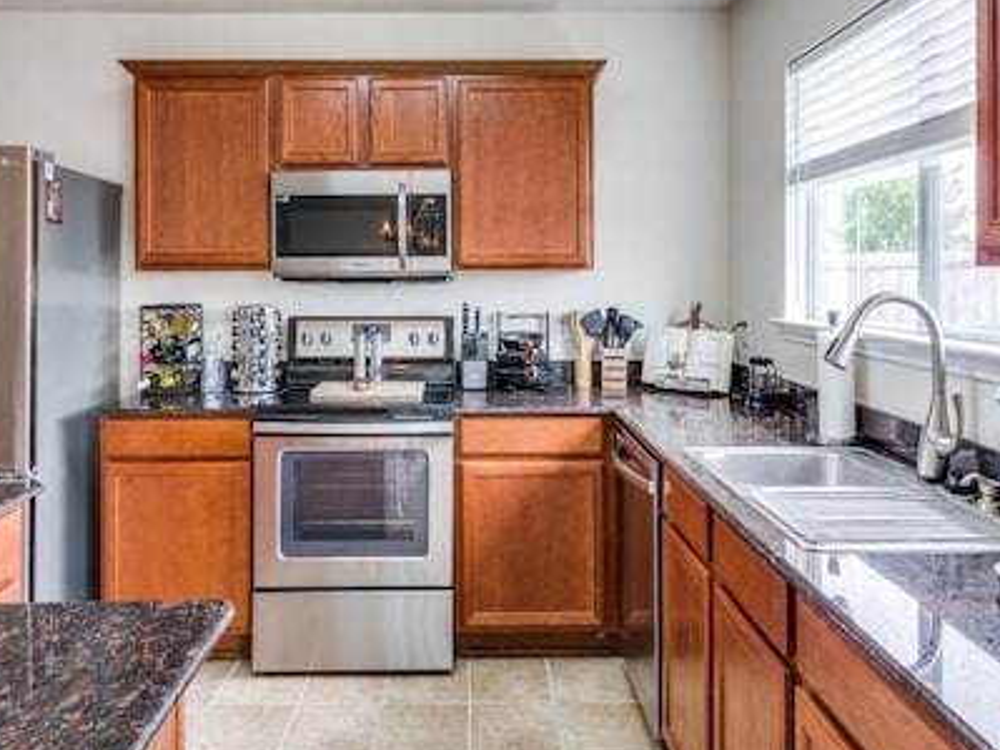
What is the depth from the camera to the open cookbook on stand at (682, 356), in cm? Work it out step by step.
Opposite edges: (641, 360), (733, 360)
True span across the line of sight ≈ 36.5 cm
Span in pixels = 733 - 641 = 92 px
Focal length ≈ 800 px
Depth = focal length * true span / span in pixels = 800 * 36.5 / 92 = 317.4 cm
